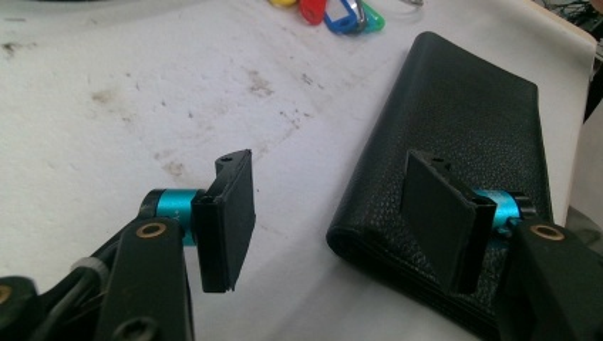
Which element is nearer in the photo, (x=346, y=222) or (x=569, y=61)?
(x=346, y=222)

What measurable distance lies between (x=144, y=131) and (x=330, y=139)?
0.294 feet

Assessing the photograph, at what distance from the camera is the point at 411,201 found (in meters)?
0.10

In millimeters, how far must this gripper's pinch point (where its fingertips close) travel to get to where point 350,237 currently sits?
22

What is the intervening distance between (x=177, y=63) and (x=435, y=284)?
164 millimetres

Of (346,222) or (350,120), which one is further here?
(350,120)

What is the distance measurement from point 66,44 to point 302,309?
170mm

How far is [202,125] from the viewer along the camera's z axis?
147 mm

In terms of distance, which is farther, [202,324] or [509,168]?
[509,168]

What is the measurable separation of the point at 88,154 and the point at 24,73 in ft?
0.18

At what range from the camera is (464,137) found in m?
0.17

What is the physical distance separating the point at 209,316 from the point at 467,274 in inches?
3.14

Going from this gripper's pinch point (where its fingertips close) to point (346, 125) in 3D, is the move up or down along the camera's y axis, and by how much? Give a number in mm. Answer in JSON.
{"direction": "up", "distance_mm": 33}

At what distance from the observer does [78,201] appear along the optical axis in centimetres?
11.3

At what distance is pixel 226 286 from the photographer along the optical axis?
0.07 metres

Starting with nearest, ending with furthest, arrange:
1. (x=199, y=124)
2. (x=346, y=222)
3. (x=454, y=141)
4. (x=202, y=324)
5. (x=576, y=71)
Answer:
(x=202, y=324) < (x=346, y=222) < (x=199, y=124) < (x=454, y=141) < (x=576, y=71)

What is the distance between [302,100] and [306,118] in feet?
0.05

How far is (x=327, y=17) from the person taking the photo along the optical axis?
22.8 centimetres

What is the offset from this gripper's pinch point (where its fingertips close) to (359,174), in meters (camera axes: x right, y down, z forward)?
(0.018, -0.006, 0.032)

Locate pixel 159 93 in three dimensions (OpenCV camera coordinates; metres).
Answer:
(-0.070, -0.038, 0.152)

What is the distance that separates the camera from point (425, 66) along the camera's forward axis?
0.681 ft

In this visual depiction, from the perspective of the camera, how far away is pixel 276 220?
0.13 metres

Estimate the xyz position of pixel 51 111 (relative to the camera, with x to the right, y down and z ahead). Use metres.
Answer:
(-0.107, -0.025, 0.131)

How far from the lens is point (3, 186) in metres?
0.11

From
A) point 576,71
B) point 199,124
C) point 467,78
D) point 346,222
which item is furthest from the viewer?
point 576,71

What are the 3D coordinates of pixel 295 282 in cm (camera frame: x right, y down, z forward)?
(-0.2, 4.2, 11.6)

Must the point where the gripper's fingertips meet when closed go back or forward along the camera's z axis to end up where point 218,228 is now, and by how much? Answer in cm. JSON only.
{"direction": "back", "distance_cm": 4.3}
